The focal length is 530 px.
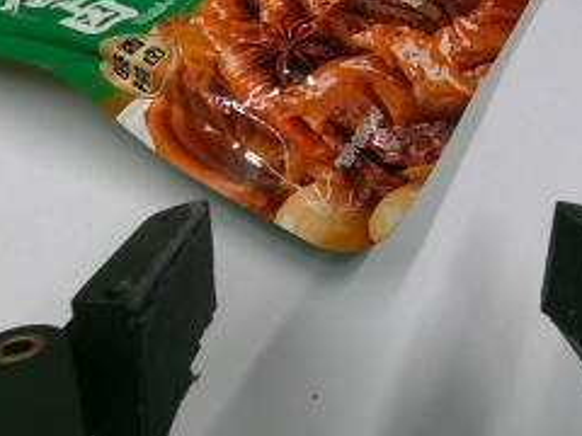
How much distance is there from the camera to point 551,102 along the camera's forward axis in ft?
0.550

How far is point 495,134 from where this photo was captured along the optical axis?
0.526 ft

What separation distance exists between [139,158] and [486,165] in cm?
10.4

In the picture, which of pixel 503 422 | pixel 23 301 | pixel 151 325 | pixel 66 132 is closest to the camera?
pixel 151 325

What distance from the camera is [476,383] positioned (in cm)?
11.8

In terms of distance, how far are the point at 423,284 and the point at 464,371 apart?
0.024m

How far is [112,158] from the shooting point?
6.33 inches

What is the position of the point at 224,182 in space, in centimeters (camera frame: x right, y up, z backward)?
(-1.8, 1.0, -14.3)

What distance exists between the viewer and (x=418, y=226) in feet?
0.469

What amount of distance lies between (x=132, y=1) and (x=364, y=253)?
0.387ft

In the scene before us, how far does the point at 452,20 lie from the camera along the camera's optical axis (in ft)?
0.584

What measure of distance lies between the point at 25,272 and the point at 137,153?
45 mm

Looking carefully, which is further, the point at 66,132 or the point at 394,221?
the point at 66,132

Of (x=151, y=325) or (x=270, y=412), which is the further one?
(x=270, y=412)

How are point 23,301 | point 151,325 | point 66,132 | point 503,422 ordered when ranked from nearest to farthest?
point 151,325 → point 503,422 → point 23,301 → point 66,132

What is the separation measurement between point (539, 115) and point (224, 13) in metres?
0.109

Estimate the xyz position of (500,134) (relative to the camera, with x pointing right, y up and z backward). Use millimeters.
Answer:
(66, 26, -160)

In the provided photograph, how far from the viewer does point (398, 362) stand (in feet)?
0.401

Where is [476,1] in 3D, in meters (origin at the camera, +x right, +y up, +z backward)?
(0.068, 0.080, -0.186)

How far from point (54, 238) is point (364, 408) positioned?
0.302 ft

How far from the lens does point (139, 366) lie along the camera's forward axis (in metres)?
0.069

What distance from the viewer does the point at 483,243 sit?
0.455ft

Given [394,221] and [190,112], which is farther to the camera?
[190,112]
